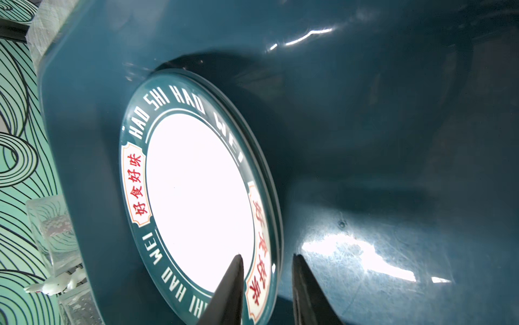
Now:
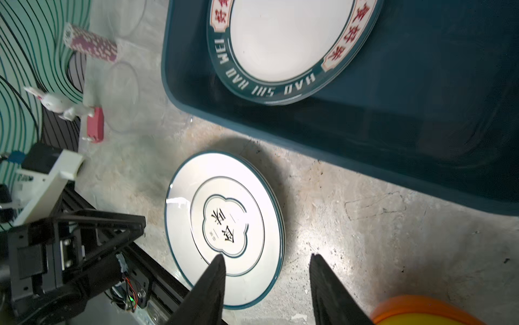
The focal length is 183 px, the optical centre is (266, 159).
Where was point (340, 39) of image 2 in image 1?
[257, 261]
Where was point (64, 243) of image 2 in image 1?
out of view
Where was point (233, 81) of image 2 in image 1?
[170, 288]
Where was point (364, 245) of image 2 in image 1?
out of view
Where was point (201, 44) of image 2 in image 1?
[133, 239]
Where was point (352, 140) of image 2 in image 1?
out of view
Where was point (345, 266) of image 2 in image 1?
out of view
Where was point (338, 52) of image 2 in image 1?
[259, 285]
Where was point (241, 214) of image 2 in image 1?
out of view
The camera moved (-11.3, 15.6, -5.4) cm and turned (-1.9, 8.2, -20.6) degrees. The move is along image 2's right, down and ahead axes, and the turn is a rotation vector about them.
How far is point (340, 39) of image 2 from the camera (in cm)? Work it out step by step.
Match in image 1: (257, 261)
Lens distortion: small, but non-square pixels can throw off triangulation
Depth by eye ≈ 17.2 cm
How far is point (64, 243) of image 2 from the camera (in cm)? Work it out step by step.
Match in image 1: out of view, so can't triangulate
Depth by eye ≈ 18.9 cm
